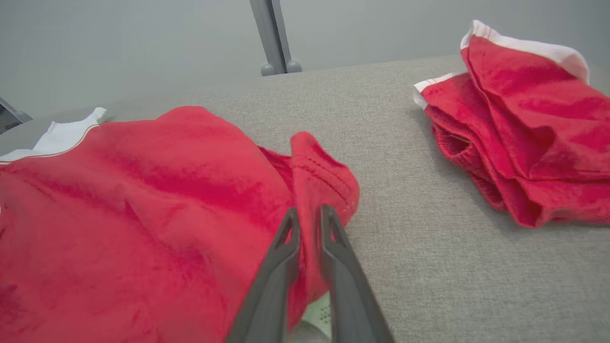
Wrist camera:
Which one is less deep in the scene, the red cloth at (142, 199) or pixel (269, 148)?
red cloth at (142, 199)

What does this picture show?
It shows a robot gripper at a piece of red fabric on a grey surface, with another folded red piece nearby.

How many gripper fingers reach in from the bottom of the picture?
Two fingers

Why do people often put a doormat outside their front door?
It lets people wipe dirt and water off their shoes before going inside.

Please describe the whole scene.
Red fabric with white edging lies on a grey surface, with a large spread on the left and a folded bundle on the upper right. Two dark gripper fingers reach in from the bottom, over a raised part of the fabric on the left. A plain grey background is behind the surface.

